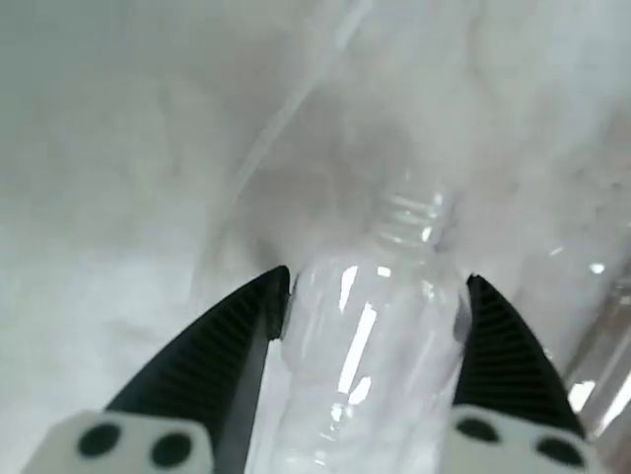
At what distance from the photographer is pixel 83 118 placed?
0.397ft

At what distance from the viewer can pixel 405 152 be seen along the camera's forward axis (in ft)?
0.440

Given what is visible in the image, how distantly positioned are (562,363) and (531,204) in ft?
0.202

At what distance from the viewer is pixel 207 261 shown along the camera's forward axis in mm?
140

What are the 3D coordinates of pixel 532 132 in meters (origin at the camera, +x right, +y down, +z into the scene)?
(0.063, -0.031, 0.134)

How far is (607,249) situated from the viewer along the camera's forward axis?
0.478ft

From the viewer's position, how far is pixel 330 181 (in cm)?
13.5

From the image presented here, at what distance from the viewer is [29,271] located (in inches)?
5.29

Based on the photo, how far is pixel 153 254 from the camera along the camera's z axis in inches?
5.38

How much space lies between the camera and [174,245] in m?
0.136

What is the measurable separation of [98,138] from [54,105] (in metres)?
0.013

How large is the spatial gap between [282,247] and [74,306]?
0.222ft

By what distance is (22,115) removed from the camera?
11.9 centimetres

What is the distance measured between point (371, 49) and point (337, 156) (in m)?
0.031

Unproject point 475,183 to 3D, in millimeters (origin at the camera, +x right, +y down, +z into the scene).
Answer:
(47, -17, 138)

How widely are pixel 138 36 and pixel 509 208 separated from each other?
119 mm

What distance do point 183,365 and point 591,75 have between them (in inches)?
5.31

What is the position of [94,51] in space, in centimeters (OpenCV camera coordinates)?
(-6.0, -4.8, 11.6)
